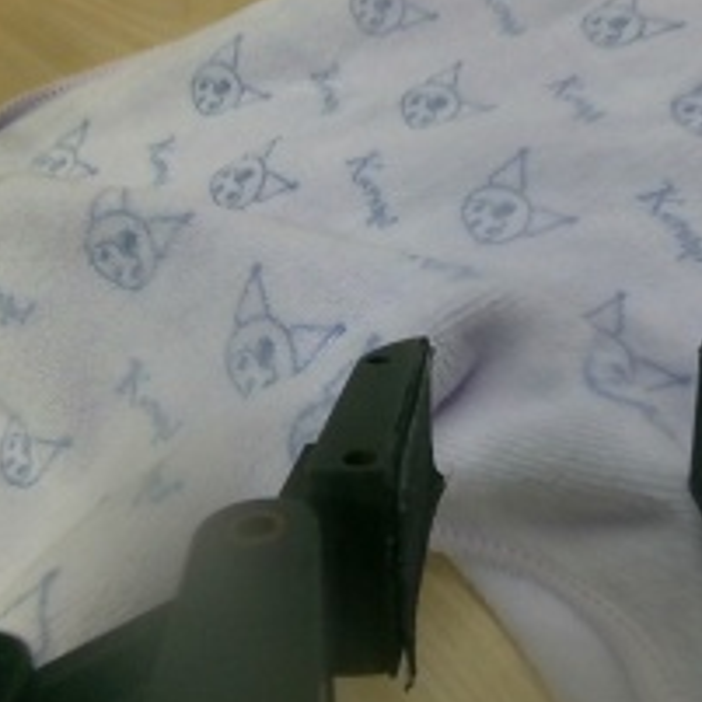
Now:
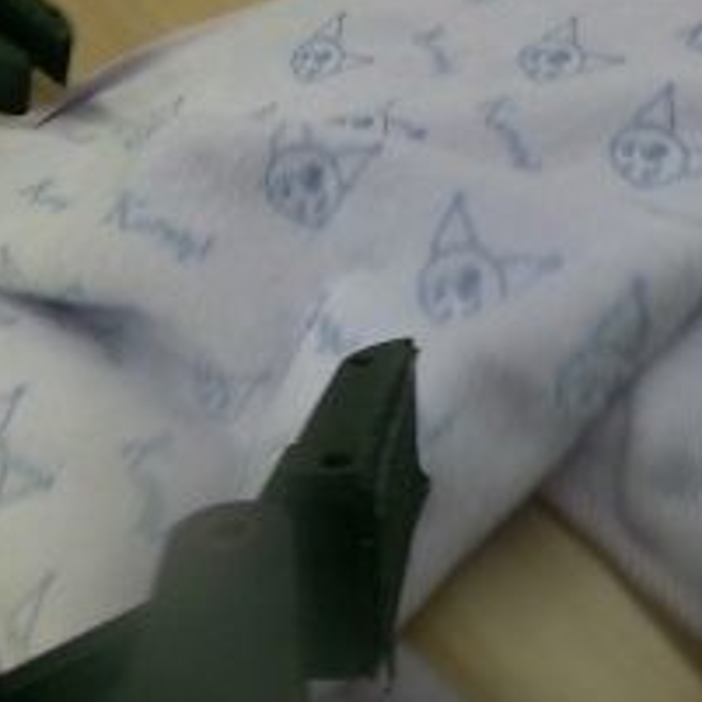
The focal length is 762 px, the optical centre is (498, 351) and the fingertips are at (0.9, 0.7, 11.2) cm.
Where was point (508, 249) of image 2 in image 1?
[297, 320]
